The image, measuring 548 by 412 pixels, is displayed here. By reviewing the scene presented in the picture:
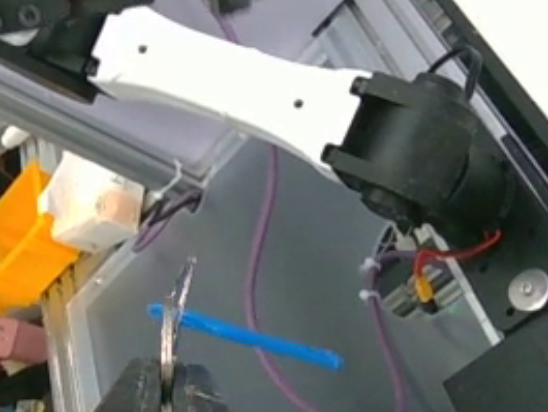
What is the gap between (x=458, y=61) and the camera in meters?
0.695

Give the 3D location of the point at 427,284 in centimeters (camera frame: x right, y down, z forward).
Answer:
(11.0, 5.8, 60.9)

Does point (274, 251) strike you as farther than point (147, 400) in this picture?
Yes

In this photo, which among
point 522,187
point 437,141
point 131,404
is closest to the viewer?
point 131,404

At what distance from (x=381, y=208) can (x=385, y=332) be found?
0.469 feet

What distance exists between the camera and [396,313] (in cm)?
62.9

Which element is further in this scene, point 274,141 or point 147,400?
point 274,141

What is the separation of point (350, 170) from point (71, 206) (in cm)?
48.0

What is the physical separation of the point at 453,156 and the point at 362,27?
0.990 ft

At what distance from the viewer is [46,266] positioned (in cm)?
99.5

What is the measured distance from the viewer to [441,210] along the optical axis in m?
0.540

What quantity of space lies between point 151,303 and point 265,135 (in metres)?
0.375

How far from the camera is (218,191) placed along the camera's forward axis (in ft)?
2.807

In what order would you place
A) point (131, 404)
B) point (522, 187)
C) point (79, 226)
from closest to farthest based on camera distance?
1. point (131, 404)
2. point (522, 187)
3. point (79, 226)

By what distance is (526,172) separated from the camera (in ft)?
1.982

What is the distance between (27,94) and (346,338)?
37.0 cm

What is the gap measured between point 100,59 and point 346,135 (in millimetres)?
180

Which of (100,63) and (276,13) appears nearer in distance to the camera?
(100,63)

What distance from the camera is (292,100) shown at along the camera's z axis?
1.751ft

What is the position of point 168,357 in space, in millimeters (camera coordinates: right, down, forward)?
(-18, 26, 137)

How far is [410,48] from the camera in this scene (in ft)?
2.405

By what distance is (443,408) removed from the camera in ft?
1.885

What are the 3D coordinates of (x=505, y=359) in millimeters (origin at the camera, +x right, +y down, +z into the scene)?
(153, 102, 553)
